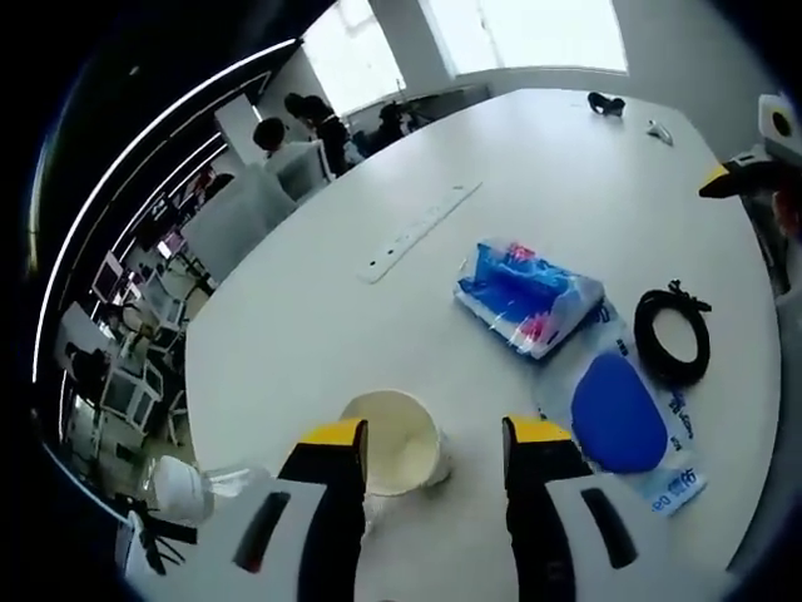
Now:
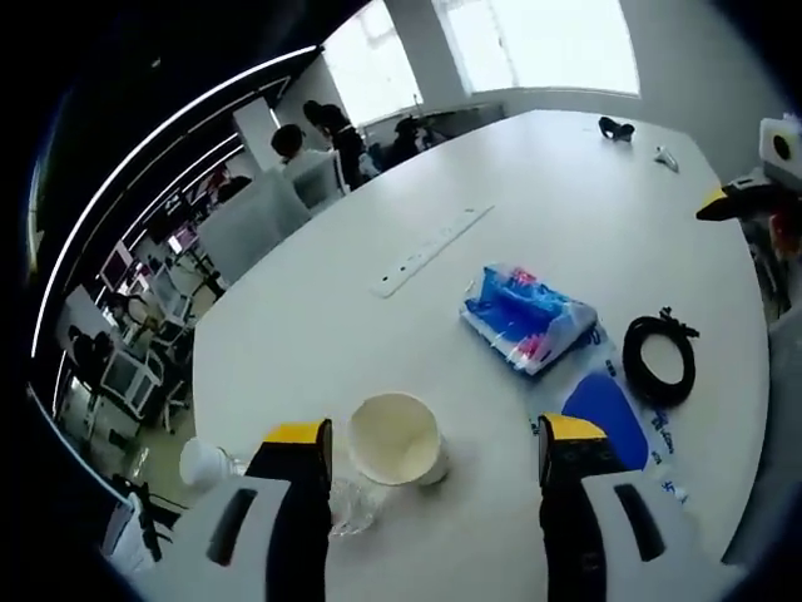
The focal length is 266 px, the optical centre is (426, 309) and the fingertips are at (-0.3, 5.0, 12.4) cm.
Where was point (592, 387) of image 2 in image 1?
[604, 368]
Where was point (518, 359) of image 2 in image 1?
[521, 342]
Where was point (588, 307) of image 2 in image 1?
[594, 282]
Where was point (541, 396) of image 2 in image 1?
[550, 382]
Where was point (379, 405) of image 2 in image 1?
[369, 404]
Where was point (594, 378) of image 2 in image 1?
[605, 358]
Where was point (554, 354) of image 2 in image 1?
[561, 334]
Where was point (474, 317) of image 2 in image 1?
[469, 298]
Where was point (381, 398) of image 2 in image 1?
[371, 396]
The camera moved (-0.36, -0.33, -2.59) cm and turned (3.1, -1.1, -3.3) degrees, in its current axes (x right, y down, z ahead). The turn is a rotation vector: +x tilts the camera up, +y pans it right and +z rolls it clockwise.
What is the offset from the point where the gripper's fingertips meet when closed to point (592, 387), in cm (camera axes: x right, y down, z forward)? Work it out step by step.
In image 1: (604, 368)
Lens distortion: noticeable, but triangulation still works here
Without the rotation = (604, 368) rotated by (-3.1, 1.1, 3.3) degrees = (610, 395)
Parallax in x = 610 − 592 = 18 px
Pixels from centre = 610 − 426 = 184 px
Depth = (focal length × move right − pixels from centre × move ahead) ÷ parallax = (266 × (-0.36) − 184 × (-2.59)) ÷ 18 = (-95.76 − (-476.56)) ÷ 18 = 380.8 ÷ 18 = 21.2 cm
Right of the camera ≈ 16.1 cm
Down from the camera ≈ 7.5 cm
From the fingertips = (right, down, depth) − fingertips = (16.1, 7.5, 21.2) − (-0.3, 5.0, 12.4) = (16.4, 2.5, 8.8) cm
Between the fingers? no
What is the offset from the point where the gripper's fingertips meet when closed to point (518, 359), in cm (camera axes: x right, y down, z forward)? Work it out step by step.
In image 1: (521, 342)
Lens distortion: small
Without the rotation = (521, 342) rotated by (-3.1, 1.1, 3.3) degrees = (525, 363)
Parallax in x = 525 − 518 = 7 px, too small to triangulate
Depth by eye ≈ 23.8 cm
Right of the camera ≈ 8.7 cm
Down from the camera ≈ 4.7 cm
From the fingertips = (right, down, depth) − fingertips = (8.7, 4.7, 23.8) − (-0.3, 5.0, 12.4) = (9.0, -0.3, 11.4) cm
Between the fingers? no
